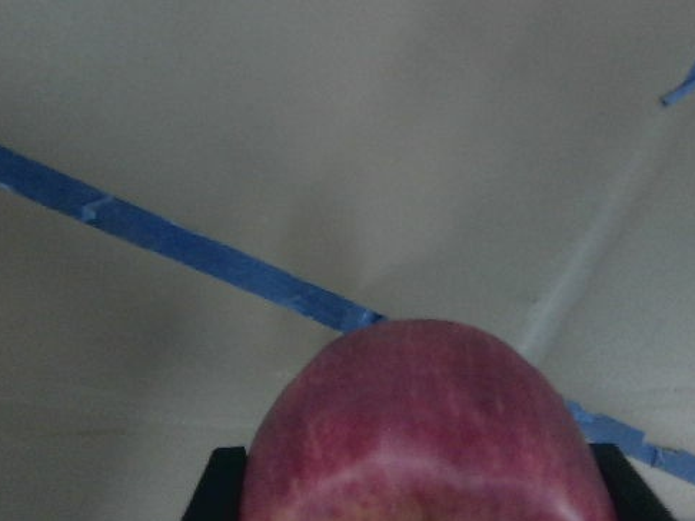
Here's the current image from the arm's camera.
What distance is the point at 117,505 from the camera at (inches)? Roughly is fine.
8
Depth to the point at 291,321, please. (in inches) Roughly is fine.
8
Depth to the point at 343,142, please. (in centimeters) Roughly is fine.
18
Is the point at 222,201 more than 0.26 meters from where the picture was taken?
no
